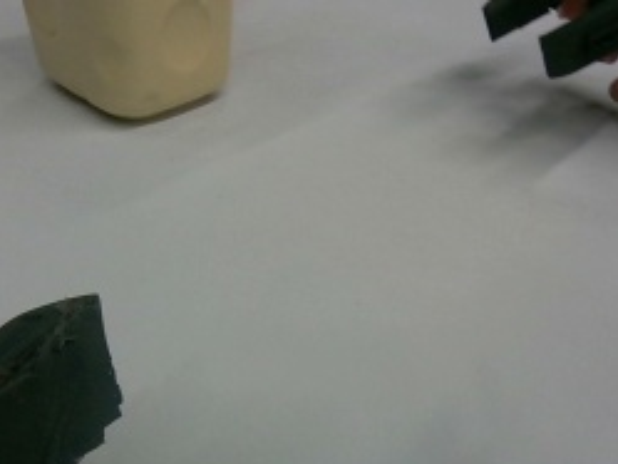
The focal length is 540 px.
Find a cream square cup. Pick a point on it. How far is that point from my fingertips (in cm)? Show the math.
Where the fingertips would meet: at (368, 334), depth ≈ 11.4 cm
Cream square cup: at (135, 53), depth ≈ 24.8 cm
Forward = object depth − fingertip depth = 24.8 − 11.4 = 13.4 cm
Right of the fingertips ≈ -9.7 cm
Down from the fingertips ≈ -12.1 cm
Total distance = √(forward² + right² + down²) = √(13.4² + (-9.7)² + (-12.1)²) = 20.5 cm
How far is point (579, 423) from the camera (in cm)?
18.8
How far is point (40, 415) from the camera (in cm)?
6.9
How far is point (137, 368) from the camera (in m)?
0.176
